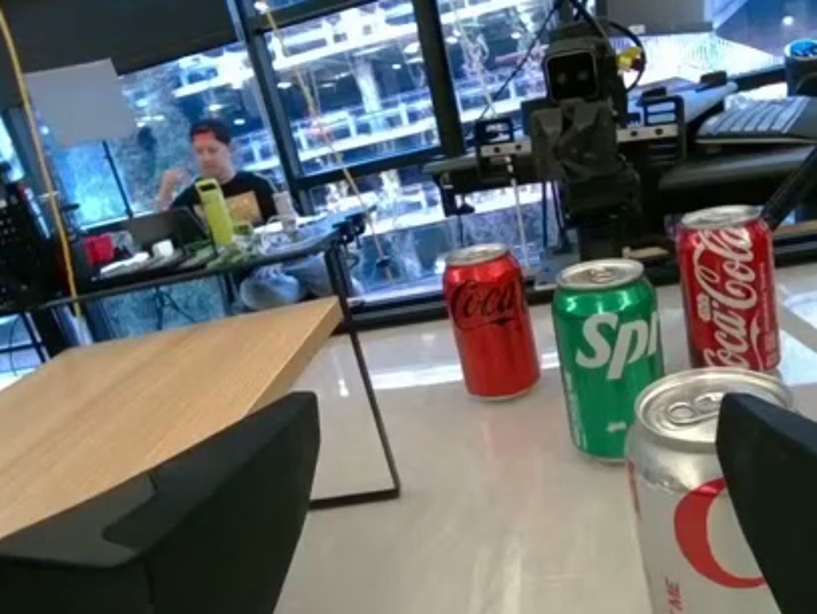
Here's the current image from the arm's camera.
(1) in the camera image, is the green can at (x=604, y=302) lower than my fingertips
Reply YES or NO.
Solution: NO
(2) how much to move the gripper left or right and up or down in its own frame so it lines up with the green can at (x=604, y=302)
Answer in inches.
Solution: right: 3.4; down: 2.7
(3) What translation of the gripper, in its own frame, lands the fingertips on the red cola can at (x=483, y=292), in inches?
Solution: right: 0.9; down: 4.2; forward: 15.6
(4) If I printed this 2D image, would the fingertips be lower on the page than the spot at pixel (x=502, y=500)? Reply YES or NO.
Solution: NO
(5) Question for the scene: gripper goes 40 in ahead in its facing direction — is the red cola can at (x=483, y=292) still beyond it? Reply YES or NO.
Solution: NO
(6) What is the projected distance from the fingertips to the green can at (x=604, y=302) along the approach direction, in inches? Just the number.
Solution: 10.4
